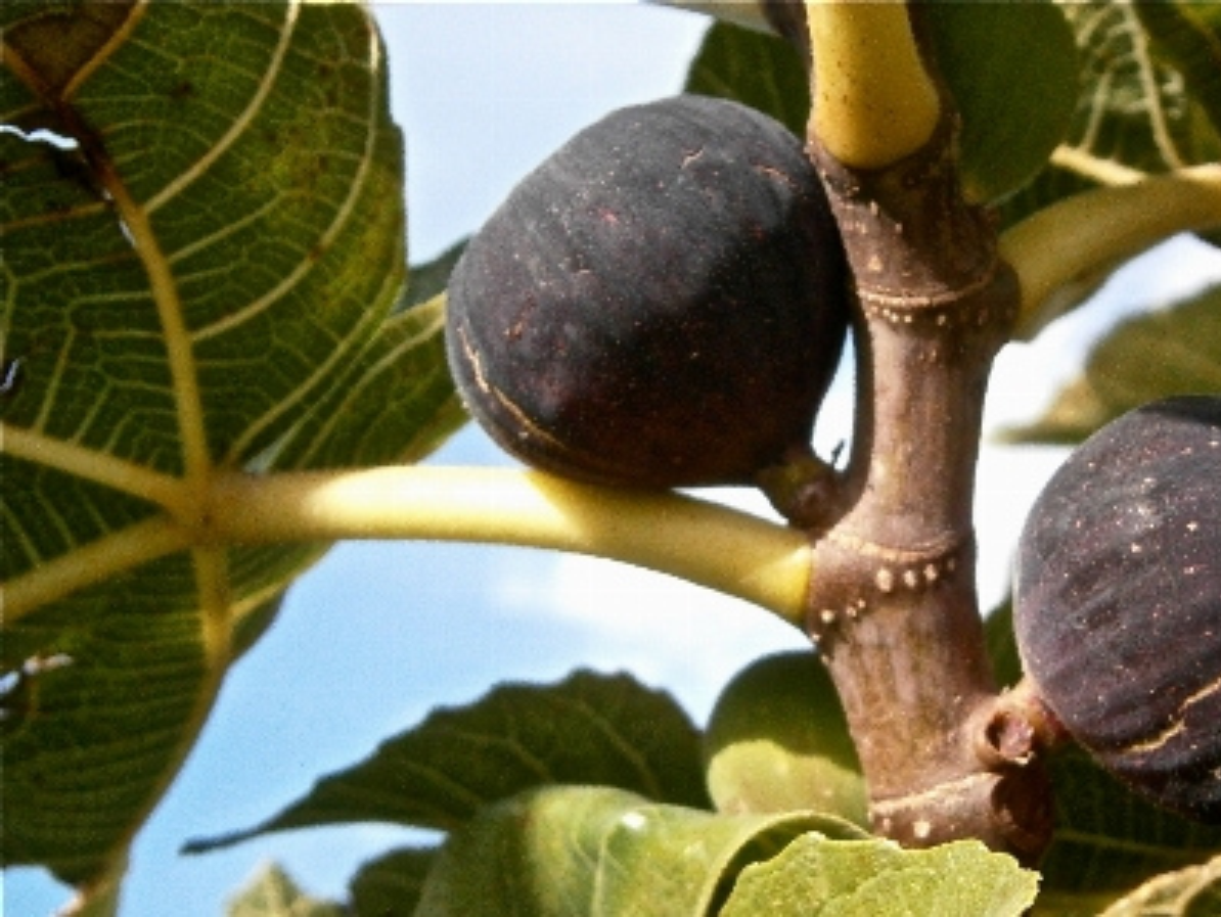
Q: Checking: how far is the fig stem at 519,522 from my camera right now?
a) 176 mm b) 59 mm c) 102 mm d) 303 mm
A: d
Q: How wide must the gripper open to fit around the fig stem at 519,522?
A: 7 mm
